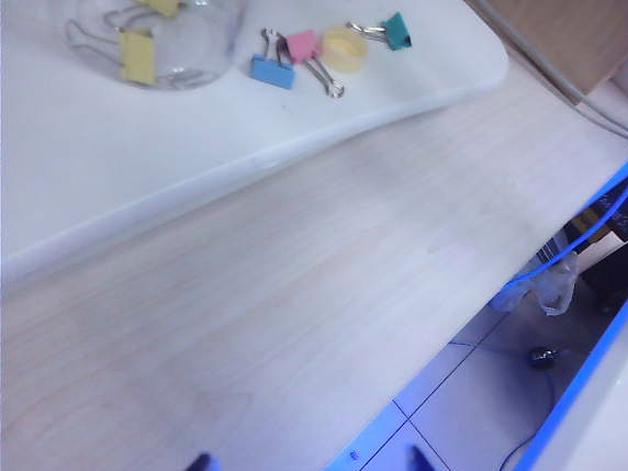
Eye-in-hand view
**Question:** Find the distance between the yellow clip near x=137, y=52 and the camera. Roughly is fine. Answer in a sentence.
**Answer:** From where the picture was taken, the yellow clip near x=137, y=52 is about 26 cm away.

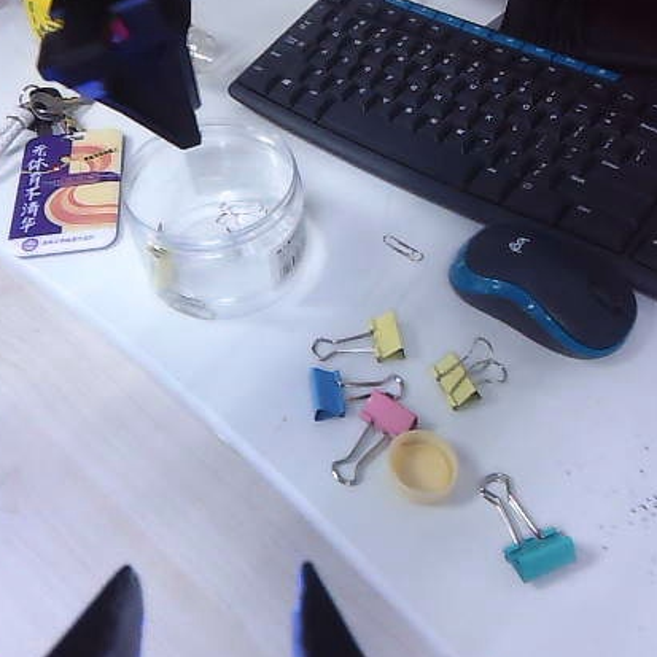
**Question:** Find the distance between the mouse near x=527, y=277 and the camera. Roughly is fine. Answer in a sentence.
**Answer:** From where the picture was taken, the mouse near x=527, y=277 is about 37 cm away.

